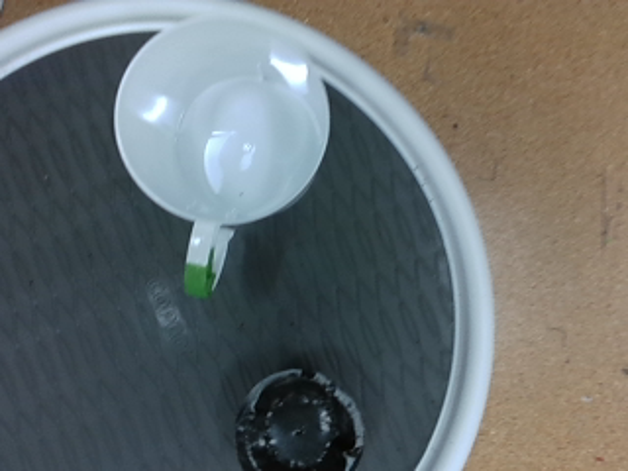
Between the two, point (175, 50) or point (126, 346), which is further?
point (126, 346)

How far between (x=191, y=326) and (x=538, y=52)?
13.66 inches

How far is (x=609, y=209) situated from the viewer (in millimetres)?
463

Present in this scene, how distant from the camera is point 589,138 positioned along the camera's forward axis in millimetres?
465

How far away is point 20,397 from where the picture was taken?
0.28 m

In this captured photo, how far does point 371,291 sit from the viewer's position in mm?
284

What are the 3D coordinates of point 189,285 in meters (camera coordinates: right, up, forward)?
(-0.048, -0.018, 0.216)

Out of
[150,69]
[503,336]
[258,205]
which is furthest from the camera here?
[503,336]

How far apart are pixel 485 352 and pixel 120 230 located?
178 millimetres

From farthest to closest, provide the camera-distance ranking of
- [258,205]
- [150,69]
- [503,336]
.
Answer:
[503,336], [258,205], [150,69]

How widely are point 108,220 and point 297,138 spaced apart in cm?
9.8

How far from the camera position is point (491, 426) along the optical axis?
1.491 ft

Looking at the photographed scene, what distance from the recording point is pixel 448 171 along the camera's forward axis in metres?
0.28

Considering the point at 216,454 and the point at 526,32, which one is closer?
the point at 216,454

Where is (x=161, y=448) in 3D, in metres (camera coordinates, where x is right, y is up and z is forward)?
(-0.075, -0.099, 0.280)

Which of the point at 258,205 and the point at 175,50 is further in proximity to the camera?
the point at 258,205

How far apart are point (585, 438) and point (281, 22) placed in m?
0.38

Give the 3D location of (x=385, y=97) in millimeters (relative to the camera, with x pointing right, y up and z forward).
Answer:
(28, 63, 277)

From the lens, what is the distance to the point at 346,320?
28.4cm

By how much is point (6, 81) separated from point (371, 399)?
0.742 feet

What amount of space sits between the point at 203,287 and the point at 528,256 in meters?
0.32

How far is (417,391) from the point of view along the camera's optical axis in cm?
28.1

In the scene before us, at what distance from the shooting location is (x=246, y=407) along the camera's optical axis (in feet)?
0.80
